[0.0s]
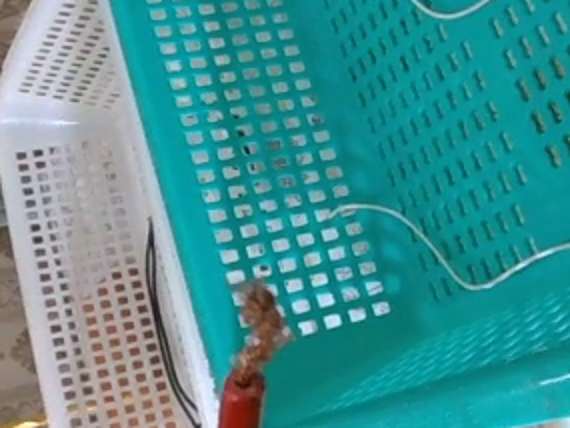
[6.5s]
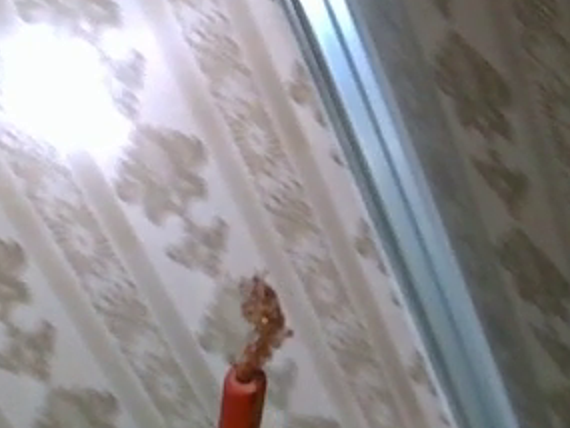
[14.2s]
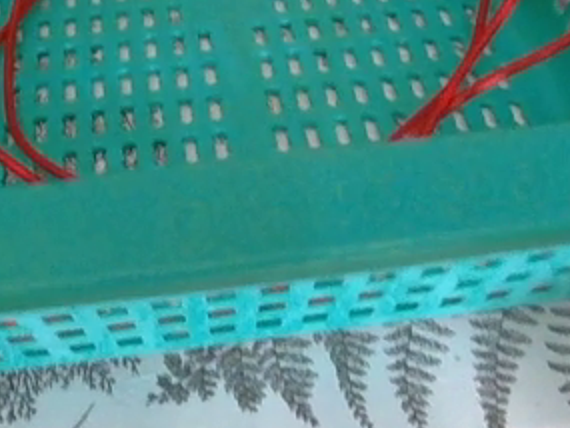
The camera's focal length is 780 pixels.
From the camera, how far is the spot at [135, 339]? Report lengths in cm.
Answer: 16.4 centimetres
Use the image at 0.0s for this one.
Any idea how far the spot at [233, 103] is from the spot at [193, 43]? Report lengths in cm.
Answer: 4.0 centimetres
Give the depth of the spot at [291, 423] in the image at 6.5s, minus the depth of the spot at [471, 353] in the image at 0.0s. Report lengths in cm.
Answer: 35.4 centimetres
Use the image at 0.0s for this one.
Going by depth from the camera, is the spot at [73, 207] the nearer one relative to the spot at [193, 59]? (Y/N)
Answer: N
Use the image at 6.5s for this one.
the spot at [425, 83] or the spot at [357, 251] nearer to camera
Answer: the spot at [425, 83]
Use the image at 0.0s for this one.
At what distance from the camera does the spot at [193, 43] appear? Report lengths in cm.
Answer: 41.3 centimetres
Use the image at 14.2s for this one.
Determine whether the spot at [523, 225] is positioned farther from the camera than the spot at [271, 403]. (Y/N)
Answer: N
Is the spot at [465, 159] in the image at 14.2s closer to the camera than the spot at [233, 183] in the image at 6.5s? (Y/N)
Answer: Y
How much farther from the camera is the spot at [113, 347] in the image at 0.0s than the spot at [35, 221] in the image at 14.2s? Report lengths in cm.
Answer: 51.9 centimetres
